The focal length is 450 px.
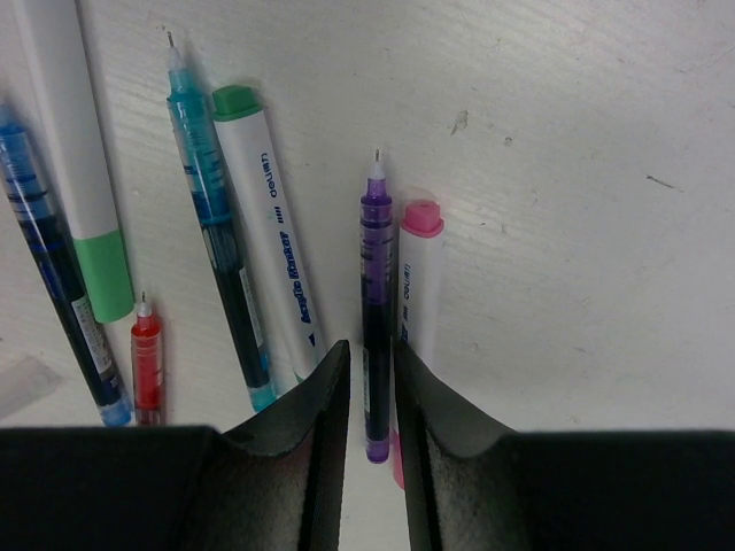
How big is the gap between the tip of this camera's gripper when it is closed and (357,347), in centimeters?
1.5

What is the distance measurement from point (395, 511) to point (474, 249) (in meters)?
0.139

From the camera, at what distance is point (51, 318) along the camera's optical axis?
6.04 inches

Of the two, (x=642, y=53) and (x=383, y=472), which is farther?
(x=383, y=472)

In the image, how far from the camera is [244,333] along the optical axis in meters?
0.149

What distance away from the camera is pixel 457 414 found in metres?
0.087

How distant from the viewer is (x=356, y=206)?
0.135m

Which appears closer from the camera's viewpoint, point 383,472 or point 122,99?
point 122,99

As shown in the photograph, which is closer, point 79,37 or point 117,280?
point 79,37

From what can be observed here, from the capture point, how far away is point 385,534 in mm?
221

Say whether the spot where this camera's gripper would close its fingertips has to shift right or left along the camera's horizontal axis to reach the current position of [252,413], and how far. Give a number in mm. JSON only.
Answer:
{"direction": "left", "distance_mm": 48}

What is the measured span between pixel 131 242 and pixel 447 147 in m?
0.100

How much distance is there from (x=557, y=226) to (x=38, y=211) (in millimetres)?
153

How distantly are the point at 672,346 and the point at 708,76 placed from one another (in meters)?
0.093

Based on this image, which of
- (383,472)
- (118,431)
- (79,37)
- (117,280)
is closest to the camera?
(118,431)

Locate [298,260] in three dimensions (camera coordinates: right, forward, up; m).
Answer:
(-0.024, 0.139, 0.007)

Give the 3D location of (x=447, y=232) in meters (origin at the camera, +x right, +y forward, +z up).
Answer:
(0.022, 0.139, 0.015)

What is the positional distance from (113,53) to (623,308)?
171mm

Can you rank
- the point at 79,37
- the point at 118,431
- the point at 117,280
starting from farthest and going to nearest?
the point at 117,280, the point at 79,37, the point at 118,431

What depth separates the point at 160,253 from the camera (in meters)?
0.141

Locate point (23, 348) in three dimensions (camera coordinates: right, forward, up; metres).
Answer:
(-0.127, 0.160, -0.024)

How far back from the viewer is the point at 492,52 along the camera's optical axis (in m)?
0.115

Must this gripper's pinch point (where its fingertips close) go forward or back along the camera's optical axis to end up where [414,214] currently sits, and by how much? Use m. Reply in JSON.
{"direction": "back", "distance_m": 0.019}

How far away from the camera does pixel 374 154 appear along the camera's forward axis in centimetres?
12.7

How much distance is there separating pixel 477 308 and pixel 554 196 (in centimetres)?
4.4

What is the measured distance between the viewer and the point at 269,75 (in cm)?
11.6

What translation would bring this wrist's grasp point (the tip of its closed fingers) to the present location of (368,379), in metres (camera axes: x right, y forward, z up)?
(-0.002, 0.010, -0.016)
